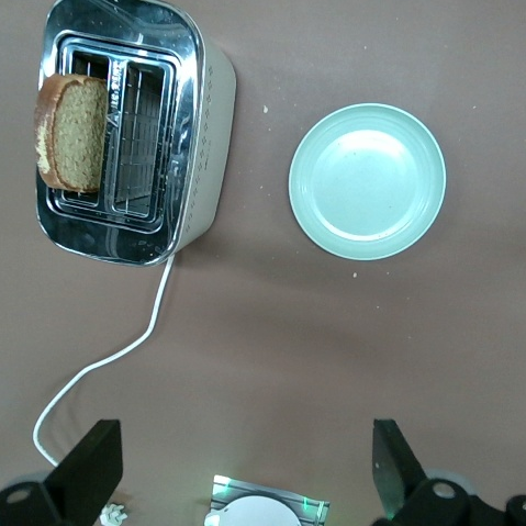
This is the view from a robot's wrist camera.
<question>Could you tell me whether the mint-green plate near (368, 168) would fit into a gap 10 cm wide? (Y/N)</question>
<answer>N</answer>
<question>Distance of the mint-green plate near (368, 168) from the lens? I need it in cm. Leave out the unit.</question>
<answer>55.5</answer>
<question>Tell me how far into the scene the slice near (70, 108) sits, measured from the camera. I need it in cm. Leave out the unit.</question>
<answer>36.9</answer>
